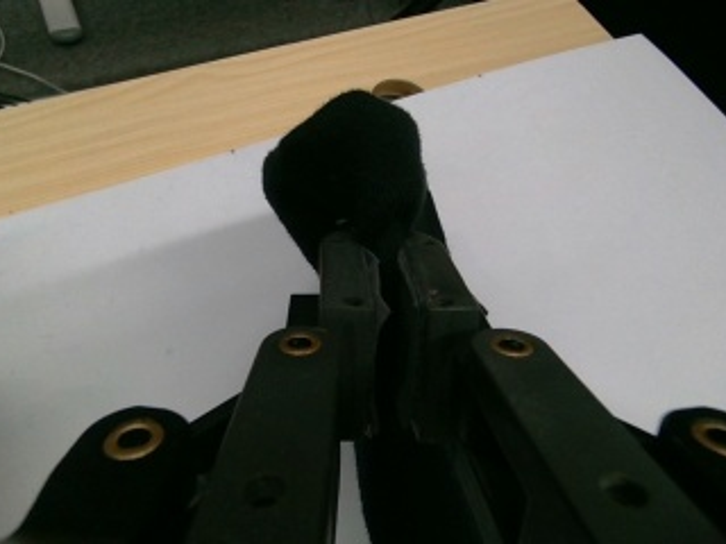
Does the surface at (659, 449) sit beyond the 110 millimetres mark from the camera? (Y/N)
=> N.
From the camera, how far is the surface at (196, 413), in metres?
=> 0.240 metres.
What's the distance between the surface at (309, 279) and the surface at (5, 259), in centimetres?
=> 16.3 centimetres.
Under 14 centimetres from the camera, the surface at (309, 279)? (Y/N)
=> N.
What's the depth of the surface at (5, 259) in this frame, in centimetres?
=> 25.3 centimetres.
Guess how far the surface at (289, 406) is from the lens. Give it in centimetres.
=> 6.3 centimetres.
